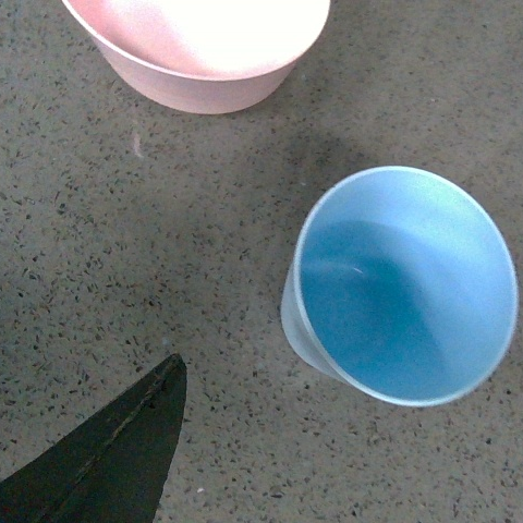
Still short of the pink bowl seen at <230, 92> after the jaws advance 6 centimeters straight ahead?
Yes

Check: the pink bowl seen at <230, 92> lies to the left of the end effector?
Yes

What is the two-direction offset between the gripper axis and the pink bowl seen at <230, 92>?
Left: 5.2 centimeters, up: 4.1 centimeters

